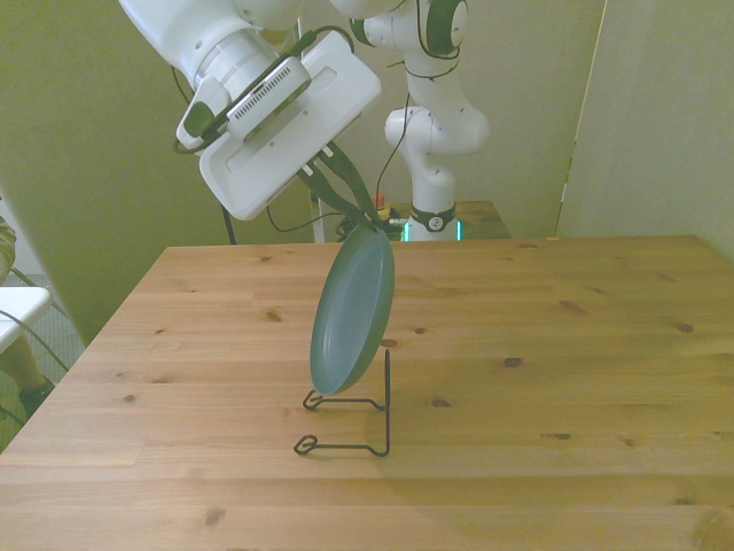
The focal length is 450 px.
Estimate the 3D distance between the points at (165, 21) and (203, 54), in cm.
4.4
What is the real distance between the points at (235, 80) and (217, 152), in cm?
6.9
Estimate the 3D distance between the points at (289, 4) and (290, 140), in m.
0.14
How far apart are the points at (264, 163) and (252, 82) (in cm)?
7.4
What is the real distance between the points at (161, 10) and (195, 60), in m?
0.05
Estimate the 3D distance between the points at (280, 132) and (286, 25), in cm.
13.6
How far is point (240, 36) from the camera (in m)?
0.41
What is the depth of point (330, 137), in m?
0.47
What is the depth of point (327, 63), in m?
0.44
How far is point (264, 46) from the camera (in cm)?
42.7
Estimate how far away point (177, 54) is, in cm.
42.1
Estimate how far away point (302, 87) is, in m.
0.44
